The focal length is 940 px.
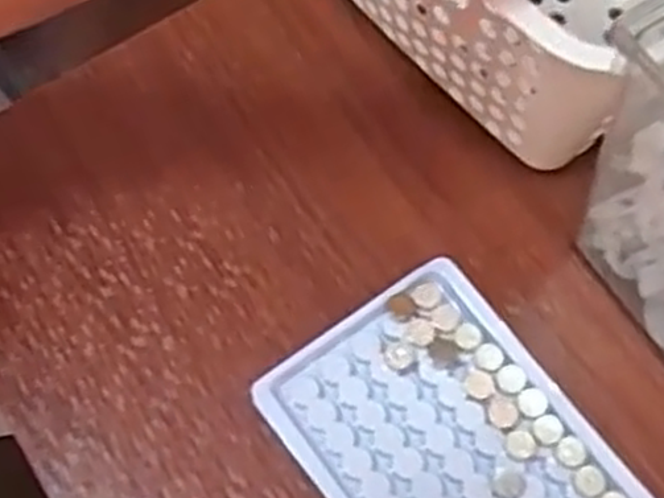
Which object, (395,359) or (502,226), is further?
(502,226)

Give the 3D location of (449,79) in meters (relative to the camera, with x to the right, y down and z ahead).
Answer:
(0.051, -0.074, 0.415)

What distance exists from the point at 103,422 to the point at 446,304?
148mm

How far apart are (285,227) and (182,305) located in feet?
0.182

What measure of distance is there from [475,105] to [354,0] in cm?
8.1

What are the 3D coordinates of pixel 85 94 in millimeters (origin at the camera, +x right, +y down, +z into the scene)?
(-118, -73, 447)

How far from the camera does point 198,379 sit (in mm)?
390

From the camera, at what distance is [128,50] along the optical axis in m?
0.451

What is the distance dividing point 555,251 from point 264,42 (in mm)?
169

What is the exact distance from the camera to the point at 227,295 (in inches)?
15.89

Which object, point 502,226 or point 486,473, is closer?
point 486,473

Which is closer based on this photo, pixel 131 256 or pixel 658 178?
pixel 658 178

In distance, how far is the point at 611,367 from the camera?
0.393 meters

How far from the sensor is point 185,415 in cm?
38.7

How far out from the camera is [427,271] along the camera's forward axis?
0.384 meters

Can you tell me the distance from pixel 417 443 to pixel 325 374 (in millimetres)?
45

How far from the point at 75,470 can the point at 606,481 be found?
20.7 centimetres

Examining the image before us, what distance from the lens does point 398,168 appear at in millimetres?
435

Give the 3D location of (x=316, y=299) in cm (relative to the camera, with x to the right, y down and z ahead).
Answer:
(-0.7, 2.2, 40.3)

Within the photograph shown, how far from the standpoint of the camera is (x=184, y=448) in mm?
383

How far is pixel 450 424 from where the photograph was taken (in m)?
0.365
